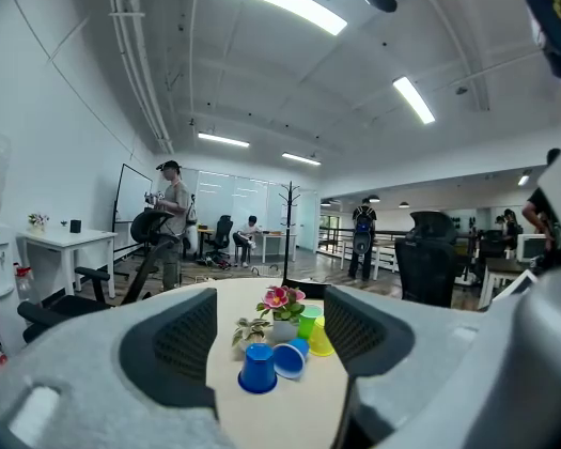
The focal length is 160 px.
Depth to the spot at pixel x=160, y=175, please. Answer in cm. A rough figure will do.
367
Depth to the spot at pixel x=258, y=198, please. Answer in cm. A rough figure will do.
498
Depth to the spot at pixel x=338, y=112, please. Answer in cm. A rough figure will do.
319
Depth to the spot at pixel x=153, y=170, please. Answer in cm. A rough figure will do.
344
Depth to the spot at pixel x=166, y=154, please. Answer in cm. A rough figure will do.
365
